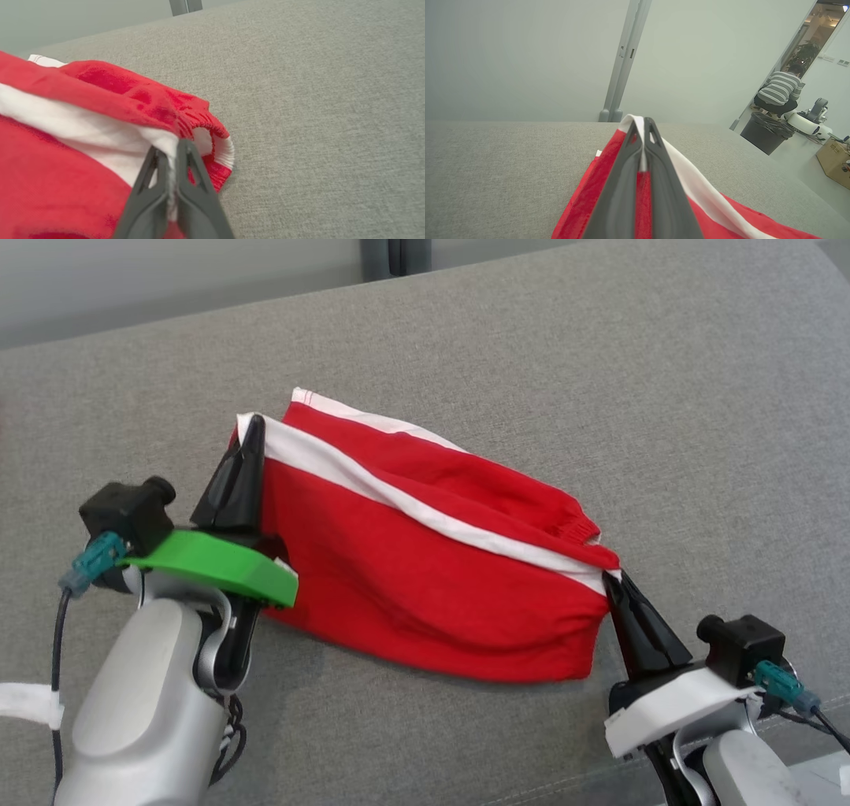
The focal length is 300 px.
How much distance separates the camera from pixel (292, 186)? 0.17 m.
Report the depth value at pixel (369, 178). 0.17 m.
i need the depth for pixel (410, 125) 0.20 m.
